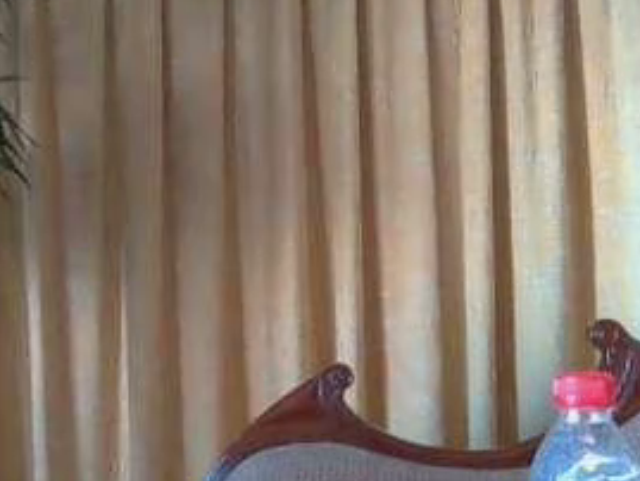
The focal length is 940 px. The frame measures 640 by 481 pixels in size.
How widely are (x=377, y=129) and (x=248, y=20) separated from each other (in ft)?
1.522

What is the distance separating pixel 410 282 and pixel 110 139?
0.914m

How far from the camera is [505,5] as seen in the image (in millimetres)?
2571

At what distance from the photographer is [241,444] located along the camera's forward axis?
6.524 feet

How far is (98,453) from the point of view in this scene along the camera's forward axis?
256.7 cm

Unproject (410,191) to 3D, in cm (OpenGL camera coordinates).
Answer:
(23.4, 12.7, -254.5)

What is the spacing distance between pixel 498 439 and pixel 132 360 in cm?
101.0

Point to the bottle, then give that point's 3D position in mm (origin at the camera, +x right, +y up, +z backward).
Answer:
(584, 467), at (140, -122, -509)

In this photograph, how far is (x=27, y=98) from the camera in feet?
8.541

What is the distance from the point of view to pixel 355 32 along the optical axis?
2.580 meters

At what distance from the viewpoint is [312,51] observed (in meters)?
2.584

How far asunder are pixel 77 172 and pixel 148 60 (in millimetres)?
369

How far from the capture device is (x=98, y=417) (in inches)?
101.12

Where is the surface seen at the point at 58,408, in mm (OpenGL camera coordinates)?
(-733, -469, -2542)

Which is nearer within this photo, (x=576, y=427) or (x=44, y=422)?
(x=576, y=427)

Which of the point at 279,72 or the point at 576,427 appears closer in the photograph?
the point at 576,427

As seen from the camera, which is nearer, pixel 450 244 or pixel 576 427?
pixel 576 427

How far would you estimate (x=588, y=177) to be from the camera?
2.545 m
